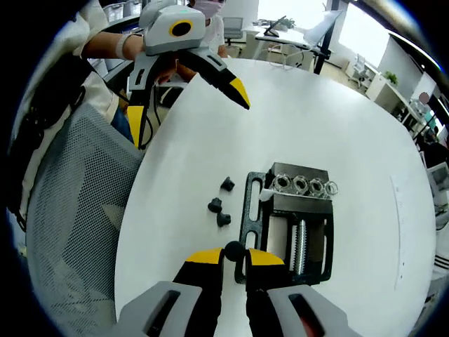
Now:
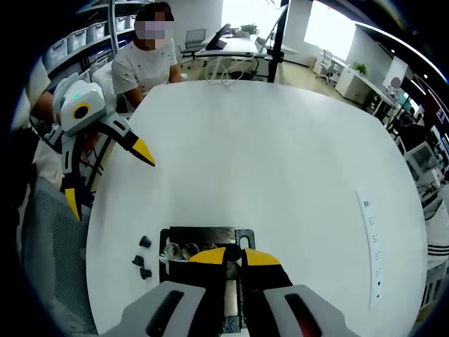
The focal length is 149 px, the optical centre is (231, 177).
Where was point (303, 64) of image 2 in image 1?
[336, 65]
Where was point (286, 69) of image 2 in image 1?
hidden
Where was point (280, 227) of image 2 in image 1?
[345, 186]
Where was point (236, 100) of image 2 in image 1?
[296, 82]
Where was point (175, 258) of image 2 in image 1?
[283, 190]
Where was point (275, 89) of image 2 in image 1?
[324, 81]
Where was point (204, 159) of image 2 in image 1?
[282, 121]
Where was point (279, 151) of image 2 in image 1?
[338, 129]
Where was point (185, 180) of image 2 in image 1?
[268, 134]
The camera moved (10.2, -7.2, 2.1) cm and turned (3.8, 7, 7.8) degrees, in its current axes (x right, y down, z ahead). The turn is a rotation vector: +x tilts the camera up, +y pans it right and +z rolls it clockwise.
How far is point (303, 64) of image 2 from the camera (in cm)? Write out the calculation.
Match in image 1: (336, 65)
Lens distortion: too large to triangulate
Depth ≈ 277.4 cm
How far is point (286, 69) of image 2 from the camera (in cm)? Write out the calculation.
Match in image 1: hidden, so can't triangulate
Depth ≈ 241.5 cm
